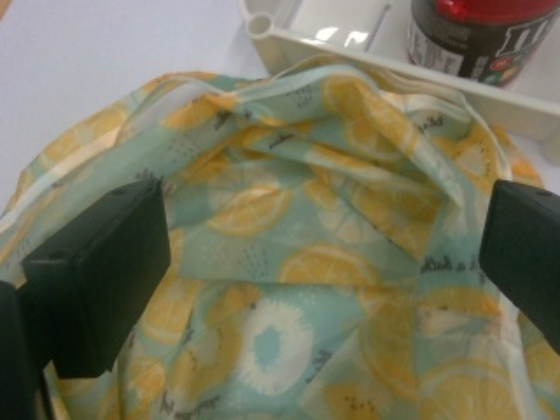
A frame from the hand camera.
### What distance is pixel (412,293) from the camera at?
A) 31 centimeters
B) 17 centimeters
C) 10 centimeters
B

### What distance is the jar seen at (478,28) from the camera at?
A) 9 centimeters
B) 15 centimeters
B

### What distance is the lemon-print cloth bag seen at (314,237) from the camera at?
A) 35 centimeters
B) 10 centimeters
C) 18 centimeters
C

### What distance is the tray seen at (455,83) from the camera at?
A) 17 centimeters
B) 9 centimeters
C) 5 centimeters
A

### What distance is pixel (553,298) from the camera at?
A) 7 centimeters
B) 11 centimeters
A

